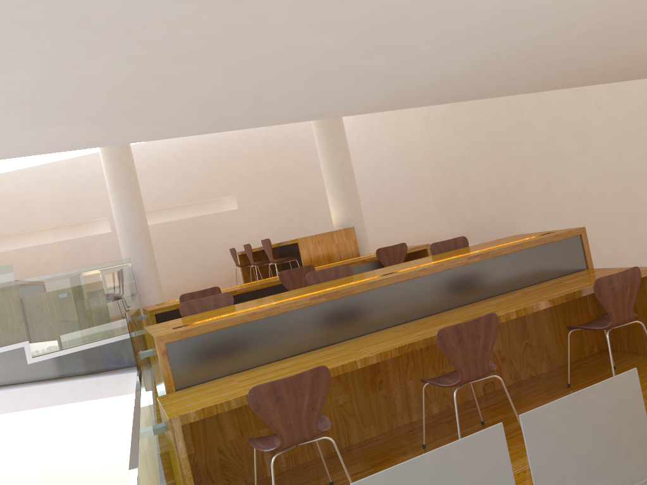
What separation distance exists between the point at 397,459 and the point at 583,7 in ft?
8.49

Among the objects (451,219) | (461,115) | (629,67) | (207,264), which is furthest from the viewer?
(207,264)

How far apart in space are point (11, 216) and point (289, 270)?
18.7ft

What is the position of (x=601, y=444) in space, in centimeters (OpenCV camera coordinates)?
(81, 58, 162)

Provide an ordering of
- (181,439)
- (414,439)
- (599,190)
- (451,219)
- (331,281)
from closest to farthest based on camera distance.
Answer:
(181,439), (414,439), (331,281), (599,190), (451,219)

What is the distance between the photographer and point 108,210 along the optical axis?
9375mm

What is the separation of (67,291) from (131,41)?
556 cm

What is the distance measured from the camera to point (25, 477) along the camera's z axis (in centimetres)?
866

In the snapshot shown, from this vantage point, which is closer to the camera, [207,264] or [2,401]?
[2,401]

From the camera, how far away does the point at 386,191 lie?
967 cm

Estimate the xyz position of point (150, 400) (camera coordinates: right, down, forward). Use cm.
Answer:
(-97, 89, 315)

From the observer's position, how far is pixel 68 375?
5.84 meters

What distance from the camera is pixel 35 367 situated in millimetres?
5715

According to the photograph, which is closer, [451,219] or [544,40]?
[544,40]

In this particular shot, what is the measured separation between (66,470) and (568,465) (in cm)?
922

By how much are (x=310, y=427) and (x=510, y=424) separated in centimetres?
130

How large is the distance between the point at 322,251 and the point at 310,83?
5.76 m

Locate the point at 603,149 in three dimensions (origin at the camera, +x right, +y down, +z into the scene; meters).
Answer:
(2.78, -0.92, 5.57)

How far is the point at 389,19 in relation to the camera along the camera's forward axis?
83cm

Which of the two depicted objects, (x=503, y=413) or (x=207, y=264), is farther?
(x=207, y=264)

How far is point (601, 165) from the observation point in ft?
18.5

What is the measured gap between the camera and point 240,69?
907 mm

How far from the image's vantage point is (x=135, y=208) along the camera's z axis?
7734 millimetres
